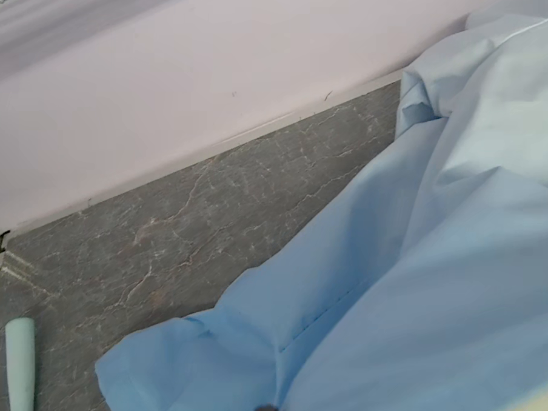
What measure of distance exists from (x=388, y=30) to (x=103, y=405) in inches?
18.50

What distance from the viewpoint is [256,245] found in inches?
16.41

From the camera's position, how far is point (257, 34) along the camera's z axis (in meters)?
0.444

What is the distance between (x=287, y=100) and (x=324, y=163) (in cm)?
11.2

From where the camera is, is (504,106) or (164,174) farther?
(164,174)

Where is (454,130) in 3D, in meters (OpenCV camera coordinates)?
(0.109, -0.043, 0.243)

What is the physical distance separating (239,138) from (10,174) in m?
0.293

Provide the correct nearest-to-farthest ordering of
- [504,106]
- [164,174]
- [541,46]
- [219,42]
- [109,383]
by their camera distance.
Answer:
[504,106] < [541,46] < [109,383] < [219,42] < [164,174]

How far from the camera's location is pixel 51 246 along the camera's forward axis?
51.8 centimetres

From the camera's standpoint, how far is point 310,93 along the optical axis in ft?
1.667

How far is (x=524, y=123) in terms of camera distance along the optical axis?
0.743 ft

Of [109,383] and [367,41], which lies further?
[367,41]

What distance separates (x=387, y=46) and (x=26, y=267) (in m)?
0.507

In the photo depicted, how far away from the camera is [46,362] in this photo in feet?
1.397

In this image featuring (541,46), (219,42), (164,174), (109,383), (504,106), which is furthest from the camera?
(164,174)

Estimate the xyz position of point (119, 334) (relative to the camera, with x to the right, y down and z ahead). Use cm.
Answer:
(-15.4, 12.1, 41.5)

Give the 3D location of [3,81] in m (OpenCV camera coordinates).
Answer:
(-0.283, -0.122, 0.430)

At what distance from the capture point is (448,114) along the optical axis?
0.316 metres

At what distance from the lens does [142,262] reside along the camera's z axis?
455mm

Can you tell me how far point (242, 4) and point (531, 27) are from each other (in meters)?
0.265

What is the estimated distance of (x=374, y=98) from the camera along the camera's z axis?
471 mm

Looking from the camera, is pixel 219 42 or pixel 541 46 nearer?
pixel 541 46

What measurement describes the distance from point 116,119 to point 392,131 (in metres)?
0.321
